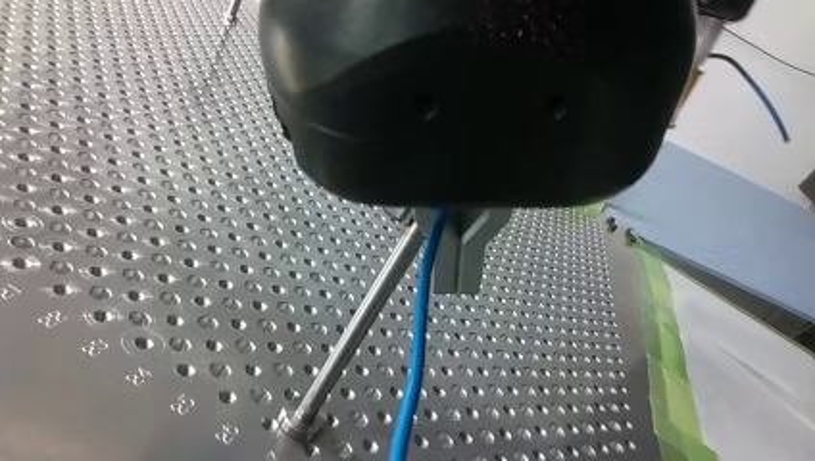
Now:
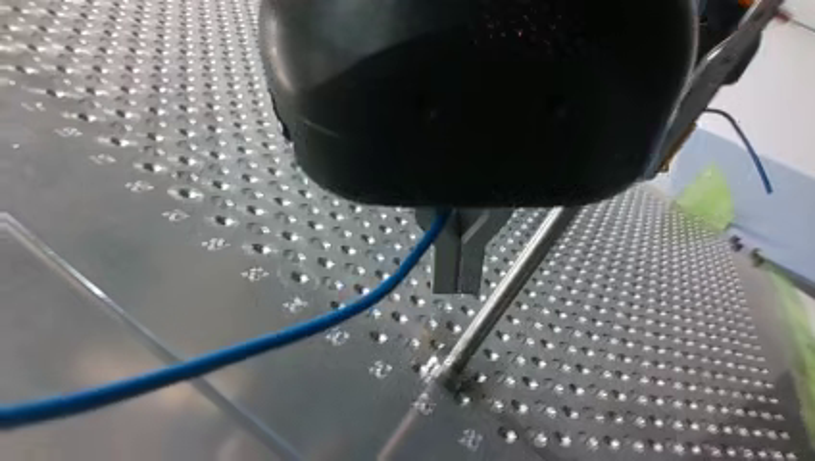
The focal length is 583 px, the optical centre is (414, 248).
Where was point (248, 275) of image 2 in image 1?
[88, 350]
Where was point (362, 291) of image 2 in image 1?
[215, 346]
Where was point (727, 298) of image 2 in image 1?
[594, 287]
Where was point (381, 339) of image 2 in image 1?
[231, 398]
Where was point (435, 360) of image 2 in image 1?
[285, 412]
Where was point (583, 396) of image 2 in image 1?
[437, 421]
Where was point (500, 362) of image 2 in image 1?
[356, 400]
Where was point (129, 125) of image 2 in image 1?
out of view
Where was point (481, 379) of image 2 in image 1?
[334, 423]
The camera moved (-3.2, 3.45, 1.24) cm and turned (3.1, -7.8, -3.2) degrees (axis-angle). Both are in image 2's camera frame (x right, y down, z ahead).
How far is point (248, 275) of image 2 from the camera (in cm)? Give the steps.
Same point in image 1: (88, 350)
Lens distortion: small
Without the rotation = (88, 350) rotated by (-3.1, 7.8, 3.2) degrees = (177, 360)
Parallax in y = 360 - 275 = 85 px
Pixels from centre = 360 - 248 = 112 px
Depth = (focal length * move down - pixels from centre * move ahead) / parallax = (583 * 3.45 - 112 * 1.24) / 85 = (2011.35 - 138.88) / 85 = 1872.47 / 85 = 22.0 cm
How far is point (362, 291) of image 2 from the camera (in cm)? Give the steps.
Same point in image 1: (215, 346)
Lens distortion: small
Without the rotation = (215, 346) rotated by (-3.1, 7.8, 3.2) degrees = (293, 366)
Parallax in y = 366 - 291 = 75 px
Pixels from centre = 366 - 248 = 118 px
Depth = (focal length * move down - pixels from centre * move ahead) / parallax = (583 * 3.45 - 118 * 1.24) / 75 = (2011.35 - 146.32) / 75 = 1865.03 / 75 = 24.9 cm
